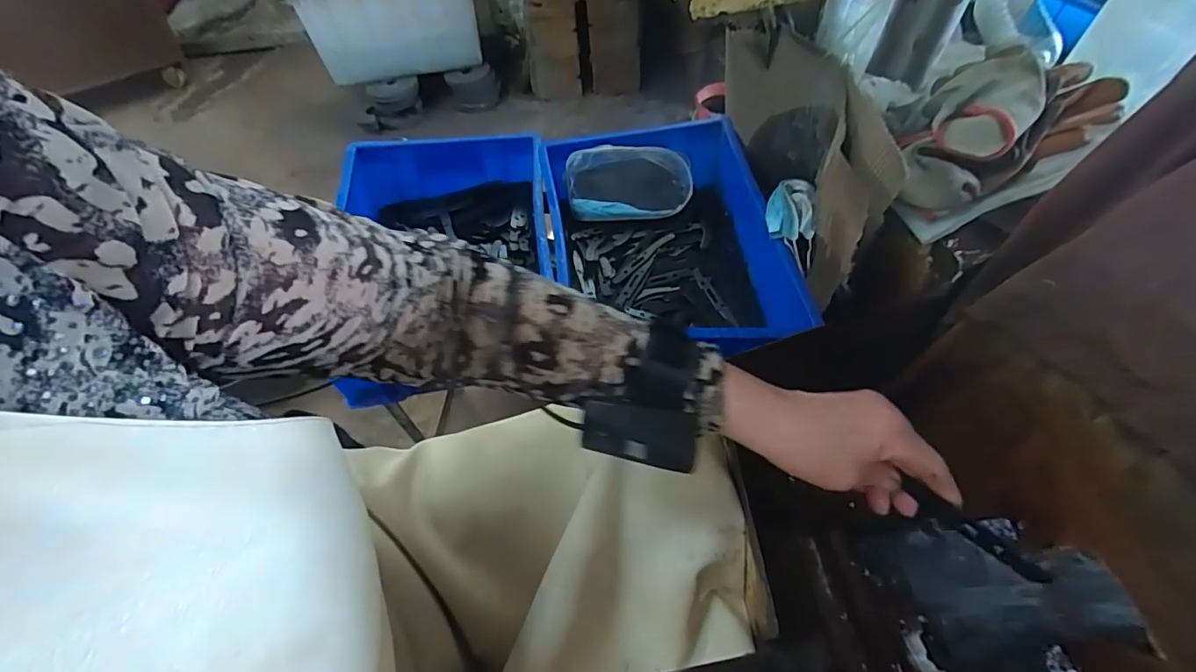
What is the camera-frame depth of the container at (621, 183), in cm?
80.2
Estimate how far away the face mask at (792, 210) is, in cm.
64.5
